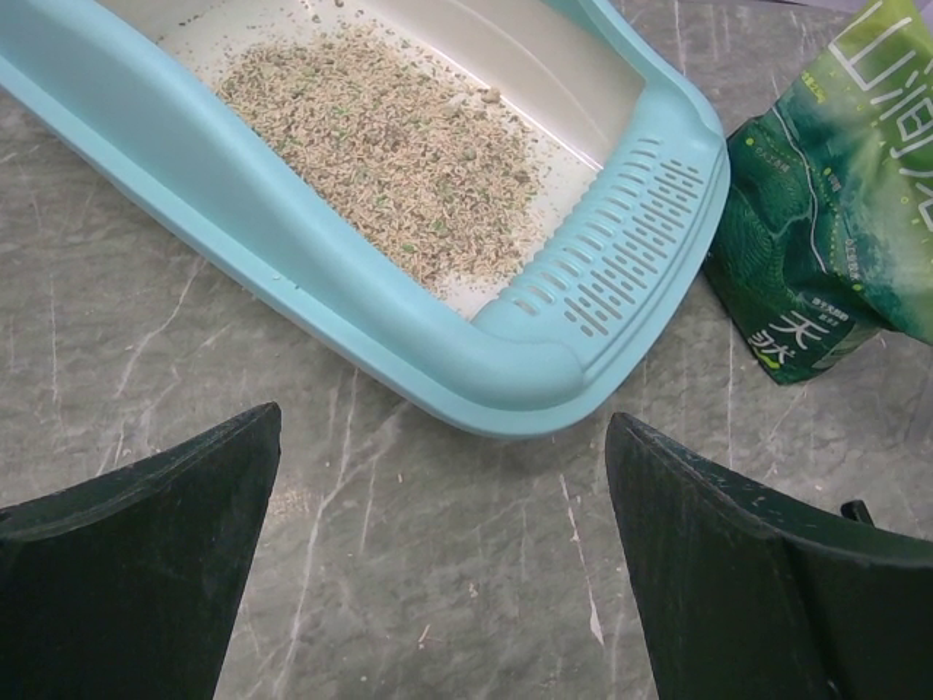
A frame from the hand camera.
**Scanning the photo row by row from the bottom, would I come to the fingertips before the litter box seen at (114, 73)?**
yes

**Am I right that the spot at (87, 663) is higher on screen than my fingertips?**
no

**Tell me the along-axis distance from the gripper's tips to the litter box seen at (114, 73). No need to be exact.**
around 189 millimeters

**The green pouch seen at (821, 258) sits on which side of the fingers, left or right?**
right

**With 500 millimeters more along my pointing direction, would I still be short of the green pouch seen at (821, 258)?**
no

